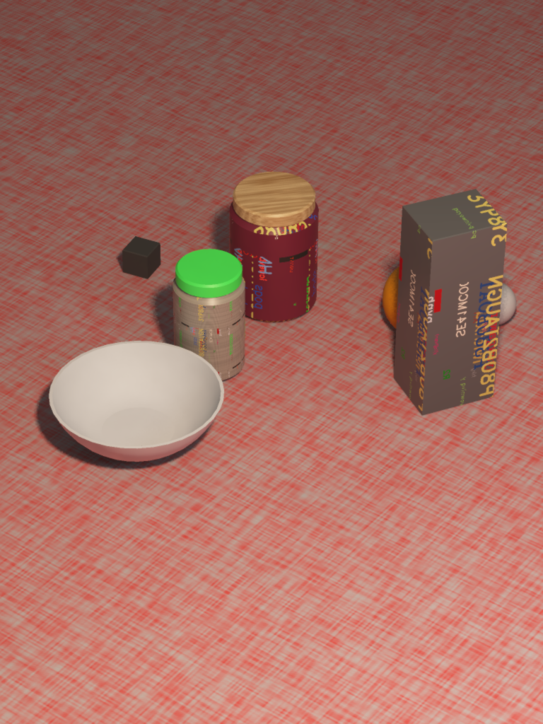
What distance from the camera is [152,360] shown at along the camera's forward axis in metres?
2.213

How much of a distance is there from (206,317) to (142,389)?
94 mm

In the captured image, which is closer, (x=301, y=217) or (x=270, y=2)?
(x=301, y=217)

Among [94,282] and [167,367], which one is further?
[94,282]

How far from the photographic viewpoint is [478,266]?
2122 millimetres

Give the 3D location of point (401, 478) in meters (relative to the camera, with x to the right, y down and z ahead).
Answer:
(0.117, 0.105, 2.129)

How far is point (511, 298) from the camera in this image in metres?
2.295

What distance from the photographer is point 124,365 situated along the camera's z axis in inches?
87.11

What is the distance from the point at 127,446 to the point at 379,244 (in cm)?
45.8

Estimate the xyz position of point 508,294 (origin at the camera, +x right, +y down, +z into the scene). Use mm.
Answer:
(230, -66, 2293)

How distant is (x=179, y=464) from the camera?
2143 mm

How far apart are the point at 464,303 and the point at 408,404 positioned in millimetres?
128

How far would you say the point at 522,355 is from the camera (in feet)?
7.471

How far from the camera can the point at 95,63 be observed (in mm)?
2718

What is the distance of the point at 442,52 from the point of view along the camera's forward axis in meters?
2.744

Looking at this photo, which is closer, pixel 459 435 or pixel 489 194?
pixel 459 435

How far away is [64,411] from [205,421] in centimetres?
12.9
